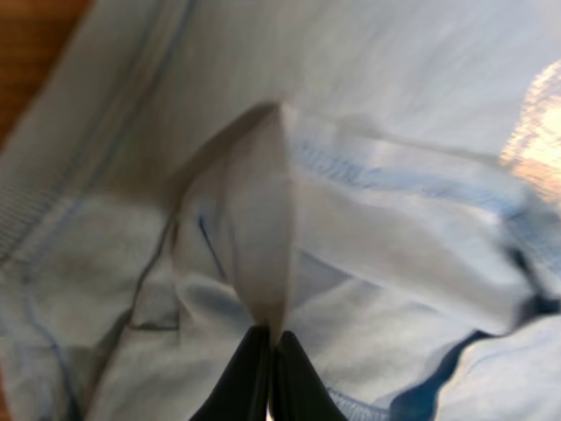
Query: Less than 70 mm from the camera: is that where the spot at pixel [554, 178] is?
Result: no
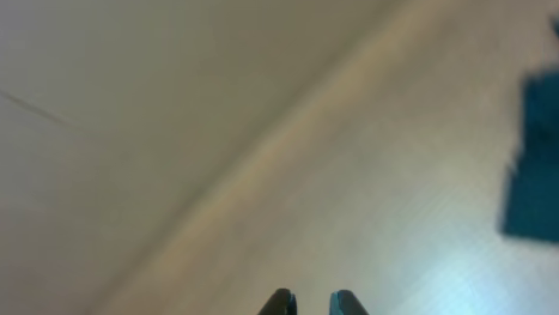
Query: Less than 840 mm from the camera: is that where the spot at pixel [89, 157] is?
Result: yes
